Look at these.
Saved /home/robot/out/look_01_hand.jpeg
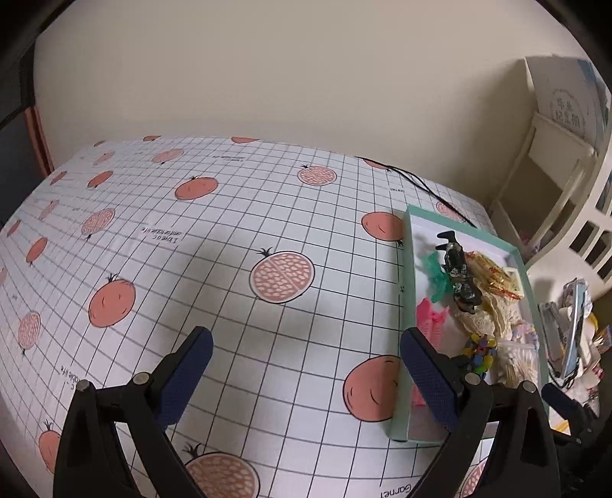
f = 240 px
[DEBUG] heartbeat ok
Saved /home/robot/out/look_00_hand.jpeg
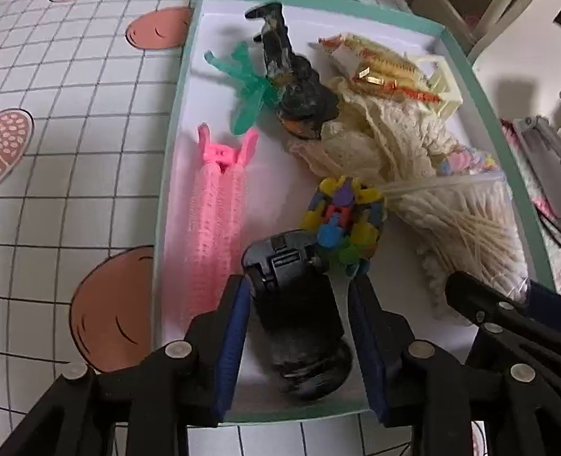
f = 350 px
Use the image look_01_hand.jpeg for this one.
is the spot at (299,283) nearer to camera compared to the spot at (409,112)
yes
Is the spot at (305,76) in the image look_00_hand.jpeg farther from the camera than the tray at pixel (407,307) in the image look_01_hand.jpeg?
no
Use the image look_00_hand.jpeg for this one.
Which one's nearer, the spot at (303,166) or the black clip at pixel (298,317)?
the black clip at pixel (298,317)
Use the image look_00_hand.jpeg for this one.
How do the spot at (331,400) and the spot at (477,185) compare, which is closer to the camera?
the spot at (331,400)
